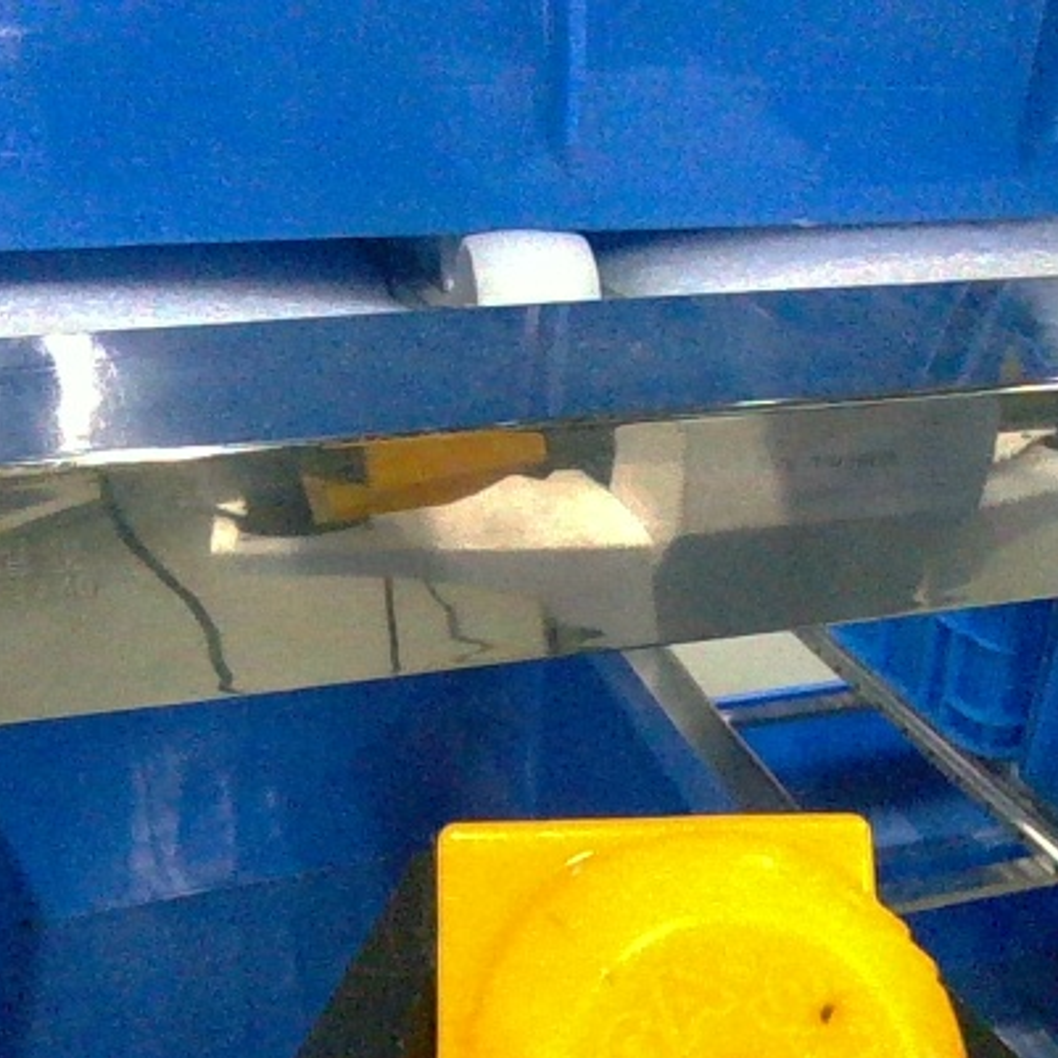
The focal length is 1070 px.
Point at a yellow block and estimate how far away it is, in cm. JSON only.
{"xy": [705, 1043], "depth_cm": 6.1}
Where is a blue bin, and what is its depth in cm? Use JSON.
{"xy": [48, 1003], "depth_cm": 56.1}
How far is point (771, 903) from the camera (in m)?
0.064
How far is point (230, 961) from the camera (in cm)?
58.3
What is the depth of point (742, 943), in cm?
6.3
